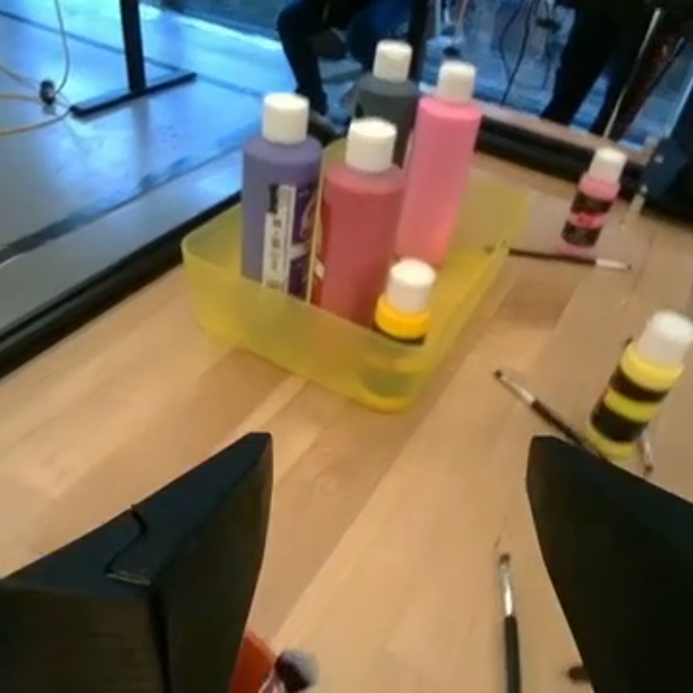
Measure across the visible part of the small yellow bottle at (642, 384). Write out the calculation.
Actual size ≈ 3.0 cm
Edge pixels: (617, 368), (662, 397)
Size in pixels = sqrt((662 - 617)^2 + (397 - 368)^2) = 54 px
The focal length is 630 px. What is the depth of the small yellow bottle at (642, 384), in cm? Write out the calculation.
Depth = focal length * actual size / size in pixels = 630 * 3.0 / 54 = 35.0 cm
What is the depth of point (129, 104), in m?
2.843
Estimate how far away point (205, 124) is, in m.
2.780
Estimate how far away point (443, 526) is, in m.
0.354
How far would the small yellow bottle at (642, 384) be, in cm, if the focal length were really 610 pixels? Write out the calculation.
Depth = focal length * actual size / size in pixels = 610 * 3.0 / 54 = 33.9 cm
